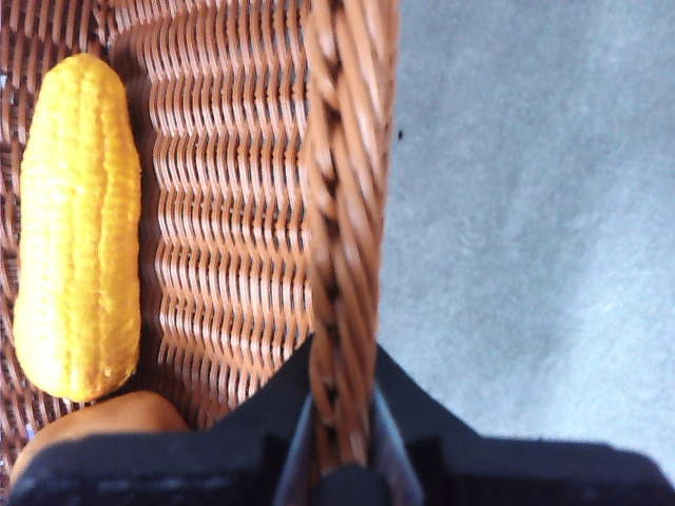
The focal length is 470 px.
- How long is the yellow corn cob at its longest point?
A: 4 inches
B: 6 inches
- B
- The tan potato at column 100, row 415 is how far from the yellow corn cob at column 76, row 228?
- 3 inches.
